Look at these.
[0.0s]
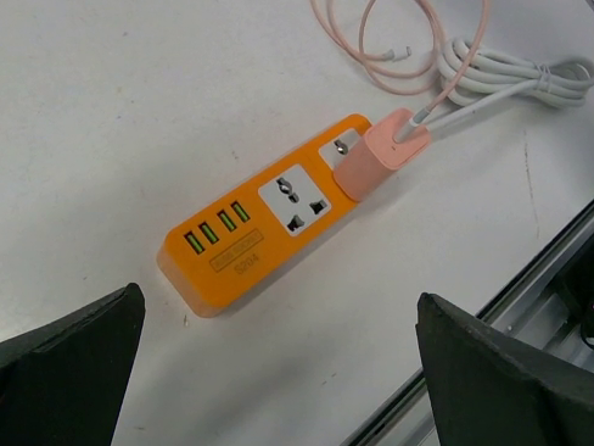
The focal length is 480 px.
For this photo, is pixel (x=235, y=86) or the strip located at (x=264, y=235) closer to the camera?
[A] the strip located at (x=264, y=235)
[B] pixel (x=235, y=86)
A
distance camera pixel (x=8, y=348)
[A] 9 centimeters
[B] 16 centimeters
A
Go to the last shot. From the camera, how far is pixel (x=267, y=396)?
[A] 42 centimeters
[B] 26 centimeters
B
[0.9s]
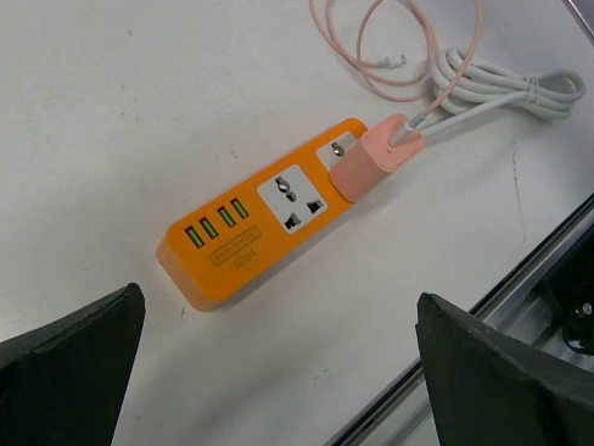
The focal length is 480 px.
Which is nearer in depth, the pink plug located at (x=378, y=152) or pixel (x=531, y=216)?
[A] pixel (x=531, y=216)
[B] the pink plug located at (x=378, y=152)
B
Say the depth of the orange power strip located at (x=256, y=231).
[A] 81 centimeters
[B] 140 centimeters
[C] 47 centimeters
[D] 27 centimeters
D
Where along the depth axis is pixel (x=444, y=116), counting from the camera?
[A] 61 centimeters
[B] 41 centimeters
B
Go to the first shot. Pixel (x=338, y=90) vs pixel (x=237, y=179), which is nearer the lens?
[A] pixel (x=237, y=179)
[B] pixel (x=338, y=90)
A
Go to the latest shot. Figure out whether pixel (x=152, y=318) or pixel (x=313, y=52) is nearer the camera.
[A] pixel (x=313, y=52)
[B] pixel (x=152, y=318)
B
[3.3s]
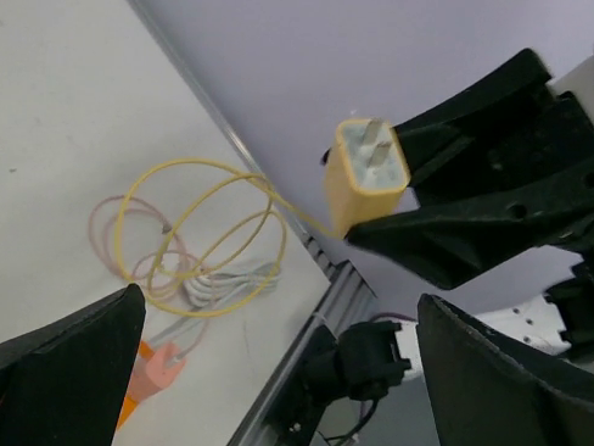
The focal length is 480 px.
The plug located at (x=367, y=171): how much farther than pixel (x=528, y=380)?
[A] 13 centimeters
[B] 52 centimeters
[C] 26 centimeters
A
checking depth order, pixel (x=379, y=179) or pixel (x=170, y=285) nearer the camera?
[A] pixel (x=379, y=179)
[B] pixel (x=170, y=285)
A
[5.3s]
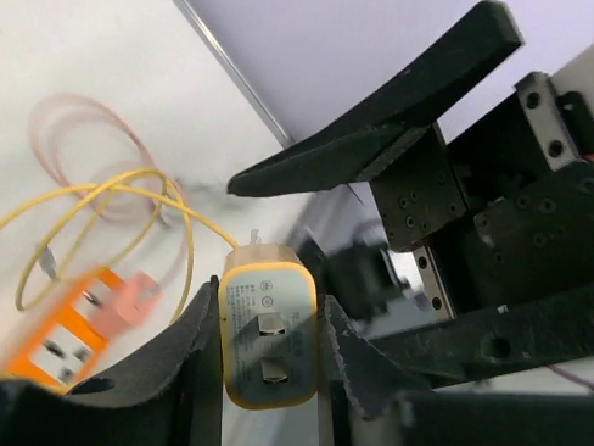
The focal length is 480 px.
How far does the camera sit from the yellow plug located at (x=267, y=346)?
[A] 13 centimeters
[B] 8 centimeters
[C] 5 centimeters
A
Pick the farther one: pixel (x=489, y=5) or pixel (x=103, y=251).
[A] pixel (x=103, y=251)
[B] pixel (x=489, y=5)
A
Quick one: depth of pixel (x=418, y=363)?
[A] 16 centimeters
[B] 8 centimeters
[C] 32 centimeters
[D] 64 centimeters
A
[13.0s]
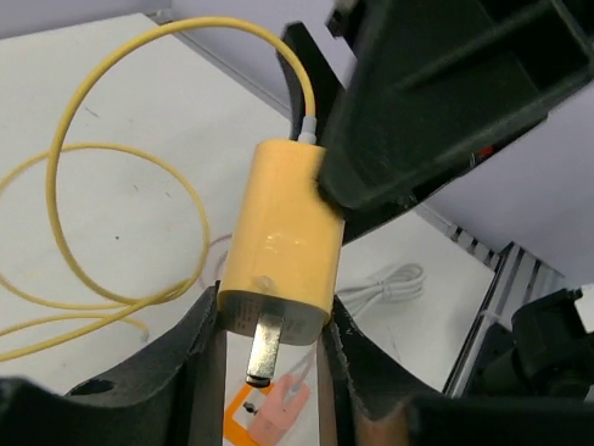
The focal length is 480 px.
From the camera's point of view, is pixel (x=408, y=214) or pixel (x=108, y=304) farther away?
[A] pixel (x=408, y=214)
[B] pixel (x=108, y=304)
A
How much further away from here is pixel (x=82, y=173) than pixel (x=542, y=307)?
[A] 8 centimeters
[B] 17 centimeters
A
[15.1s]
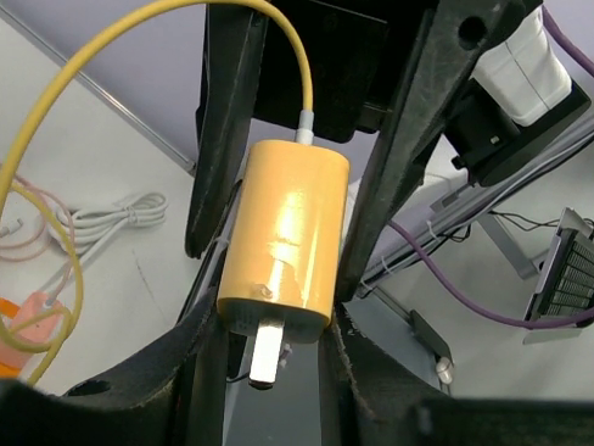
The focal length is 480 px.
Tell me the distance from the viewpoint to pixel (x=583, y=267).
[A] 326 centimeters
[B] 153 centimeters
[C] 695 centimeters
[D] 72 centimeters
D
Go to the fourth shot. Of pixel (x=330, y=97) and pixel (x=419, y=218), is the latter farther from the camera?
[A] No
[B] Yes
A
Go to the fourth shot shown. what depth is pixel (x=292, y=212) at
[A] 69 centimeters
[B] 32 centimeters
A
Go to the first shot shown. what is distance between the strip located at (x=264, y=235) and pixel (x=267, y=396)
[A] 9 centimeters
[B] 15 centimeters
A
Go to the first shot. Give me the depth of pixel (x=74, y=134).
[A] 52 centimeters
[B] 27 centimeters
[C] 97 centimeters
B
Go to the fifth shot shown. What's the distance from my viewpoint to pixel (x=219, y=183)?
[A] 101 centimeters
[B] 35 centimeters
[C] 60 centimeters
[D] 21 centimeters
C
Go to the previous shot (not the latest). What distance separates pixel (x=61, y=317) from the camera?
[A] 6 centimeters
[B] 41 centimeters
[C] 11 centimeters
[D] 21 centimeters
B
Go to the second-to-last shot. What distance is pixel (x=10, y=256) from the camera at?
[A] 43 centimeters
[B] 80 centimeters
A
